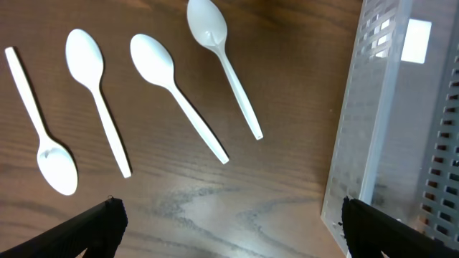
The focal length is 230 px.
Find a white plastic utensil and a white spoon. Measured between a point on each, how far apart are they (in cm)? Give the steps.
White plastic utensil: at (204, 16), depth ≈ 24.7 cm
White spoon: at (153, 63), depth ≈ 24.9 cm
Difference across the image ≈ 7.4 cm
Depth difference = 24.9 - 24.7 = 0.2 cm
Total distance = √(difference across the image² + depth difference²) = √(7.4² + 0.2²) = 7.4 cm
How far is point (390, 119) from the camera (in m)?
0.257
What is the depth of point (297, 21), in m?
0.250
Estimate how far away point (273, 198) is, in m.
0.263
